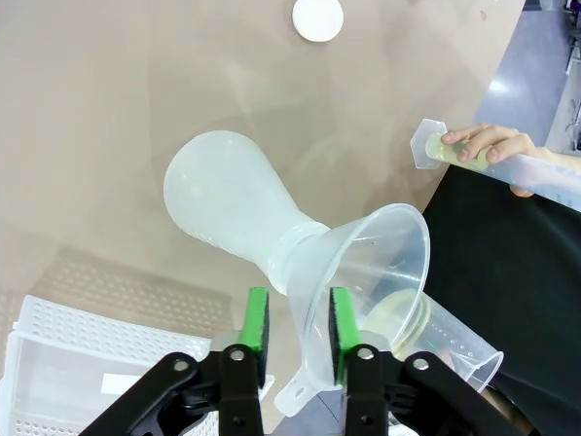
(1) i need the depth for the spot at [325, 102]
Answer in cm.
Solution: About 36.5 cm.
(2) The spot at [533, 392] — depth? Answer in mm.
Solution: About 361 mm.
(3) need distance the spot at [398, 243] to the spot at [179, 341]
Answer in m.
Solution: About 0.284 m.
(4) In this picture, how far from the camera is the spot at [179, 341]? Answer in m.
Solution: About 0.362 m.
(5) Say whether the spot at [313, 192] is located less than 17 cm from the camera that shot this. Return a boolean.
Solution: False
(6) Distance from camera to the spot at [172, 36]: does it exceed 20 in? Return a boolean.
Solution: False
